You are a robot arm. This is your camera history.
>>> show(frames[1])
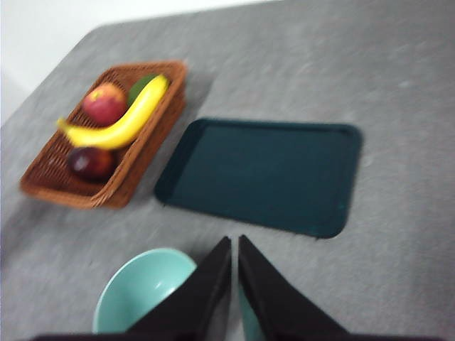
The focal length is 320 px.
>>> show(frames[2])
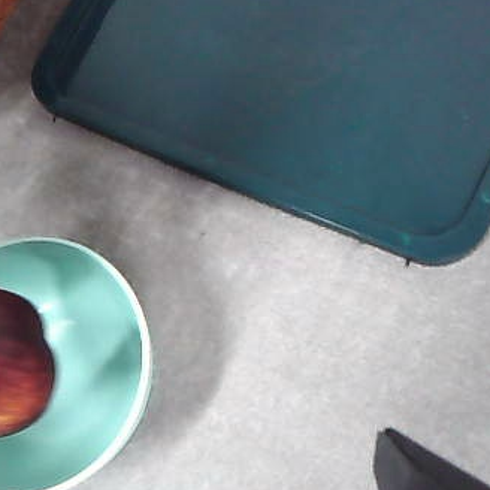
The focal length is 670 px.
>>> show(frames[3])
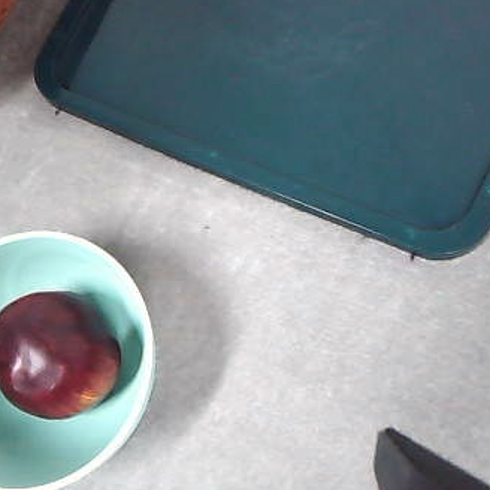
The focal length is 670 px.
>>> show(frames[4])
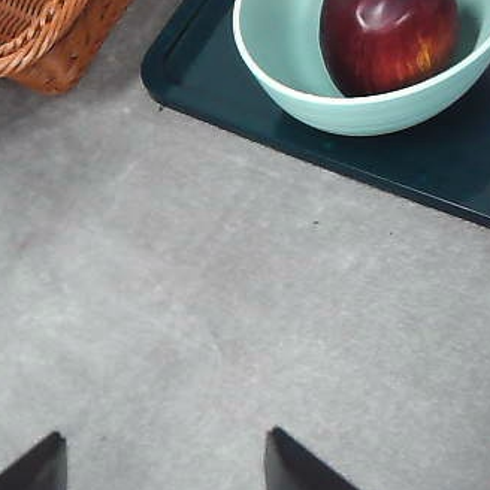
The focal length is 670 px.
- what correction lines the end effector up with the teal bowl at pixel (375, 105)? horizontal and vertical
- Right: 3.3 inches, then up: 1.7 inches.
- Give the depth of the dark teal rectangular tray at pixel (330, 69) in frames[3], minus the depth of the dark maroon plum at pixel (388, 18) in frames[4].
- 2.9 inches.
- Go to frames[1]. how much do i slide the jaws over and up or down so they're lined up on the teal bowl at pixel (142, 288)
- Left: 4.1 inches, then down: 7.4 inches.
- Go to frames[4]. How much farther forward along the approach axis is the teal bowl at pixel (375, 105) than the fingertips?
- 6.9 inches.
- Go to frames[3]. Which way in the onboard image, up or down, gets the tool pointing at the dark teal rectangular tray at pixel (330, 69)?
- Up.
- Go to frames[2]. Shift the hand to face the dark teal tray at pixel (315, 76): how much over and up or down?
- Right: 3.2 inches, then up: 1.9 inches.
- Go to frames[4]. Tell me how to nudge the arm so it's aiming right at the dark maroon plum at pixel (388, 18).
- Right: 3.7 inches, then up: 3.0 inches.
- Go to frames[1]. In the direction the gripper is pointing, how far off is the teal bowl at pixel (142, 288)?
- 7.4 inches.
